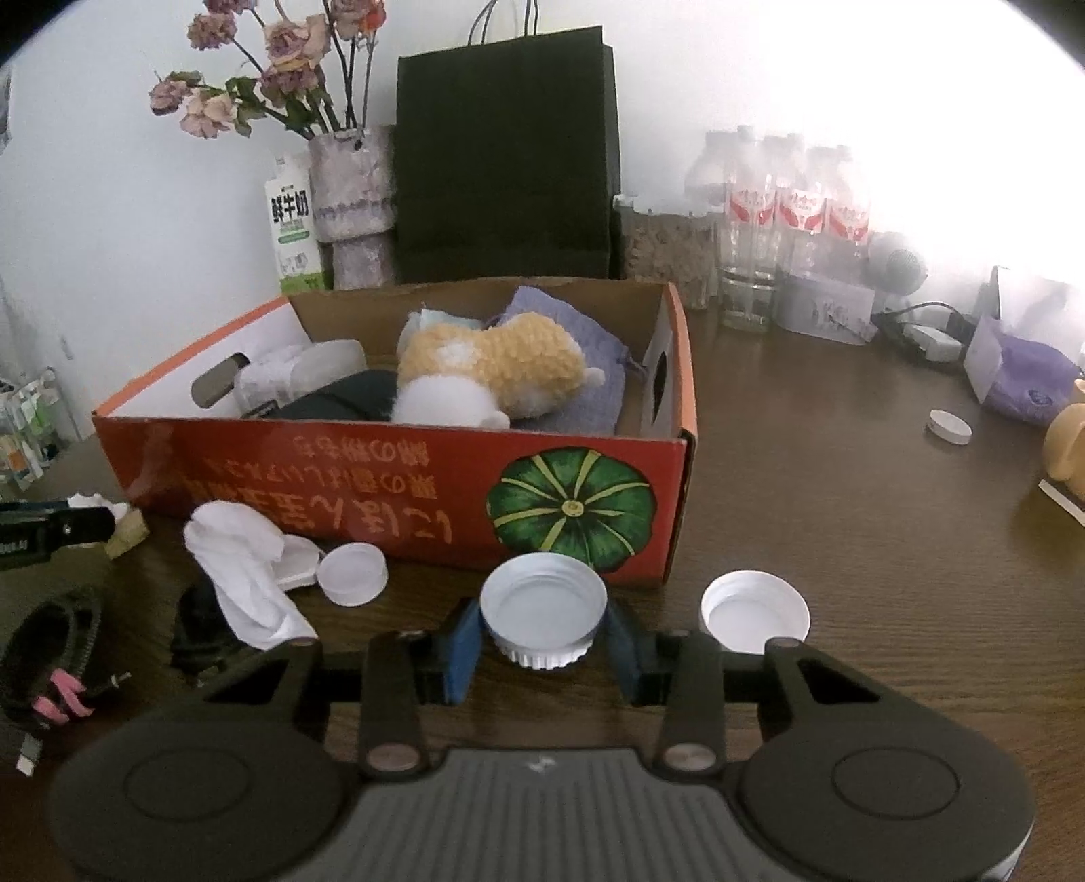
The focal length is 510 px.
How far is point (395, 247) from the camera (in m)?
0.593
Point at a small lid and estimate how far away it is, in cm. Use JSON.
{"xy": [950, 427], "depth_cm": 29.2}
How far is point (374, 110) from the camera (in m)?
0.531
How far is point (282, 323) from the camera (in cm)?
38.1
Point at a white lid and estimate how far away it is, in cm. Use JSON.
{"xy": [544, 608], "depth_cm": 14.5}
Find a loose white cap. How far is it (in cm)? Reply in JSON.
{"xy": [753, 610], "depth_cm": 17.0}
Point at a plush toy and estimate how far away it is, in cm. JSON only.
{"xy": [502, 366], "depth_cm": 25.2}
